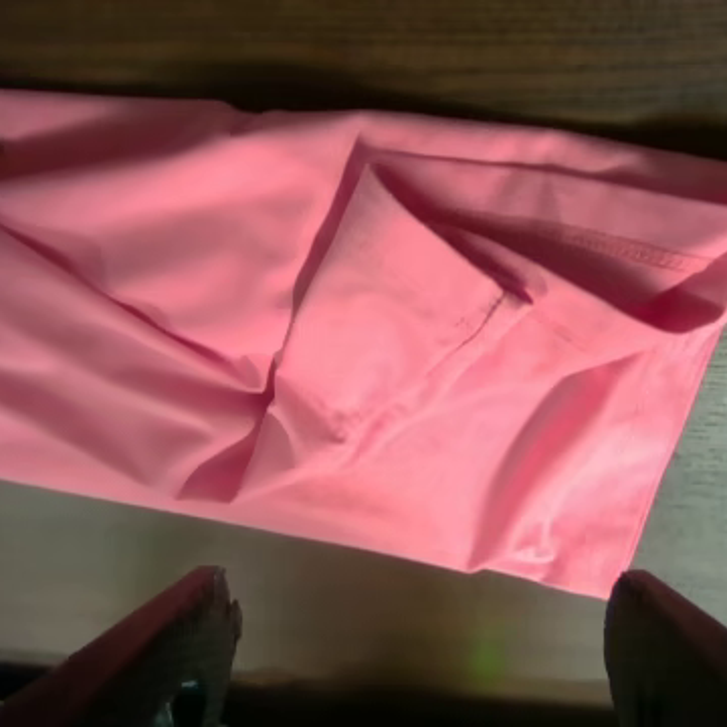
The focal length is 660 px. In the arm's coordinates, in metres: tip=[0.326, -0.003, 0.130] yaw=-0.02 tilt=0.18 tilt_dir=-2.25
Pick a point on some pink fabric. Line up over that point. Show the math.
Pink fabric: pixel (328, 326)
Spot straight below the gripper: (463, 280)
Gap right in the image ≈ -0.041 m
Gap up in the image ≈ -0.021 m
Image right, in the arm's axes = (cos(yaw), sin(yaw)) = (cos(-0.02), sin(-0.02)) = (1.000, -0.020)
Image up, in the arm's axes = (-sin(yaw), cos(yaw)) = (0.020, 1.000)
Move = gap right × image right + gap up × image up = -0.041 × (1.000, -0.020) + (-0.021) × (0.020, 1.000) = (-0.041, -0.020) m
Target = tip + move = (0.326, -0.003) + (-0.041, -0.020) = (0.285, -0.023) m
Length of the move = √((-0.041)² + (-0.020)²) = 0.046 m
Lined up already (within 0.02 m)? 0.046 ≥ 0.02, so no
